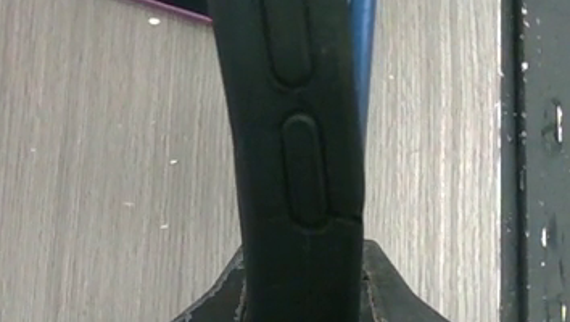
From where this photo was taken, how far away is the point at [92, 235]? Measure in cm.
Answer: 37.6
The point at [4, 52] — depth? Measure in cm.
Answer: 40.1
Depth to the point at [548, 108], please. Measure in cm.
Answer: 35.8
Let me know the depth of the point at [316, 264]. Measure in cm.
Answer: 6.8
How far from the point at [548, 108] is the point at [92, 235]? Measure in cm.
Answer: 25.0
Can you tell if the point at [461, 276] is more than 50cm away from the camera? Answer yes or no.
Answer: No.
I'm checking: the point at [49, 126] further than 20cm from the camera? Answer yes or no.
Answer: Yes.
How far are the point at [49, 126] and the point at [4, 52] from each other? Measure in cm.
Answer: 5.2
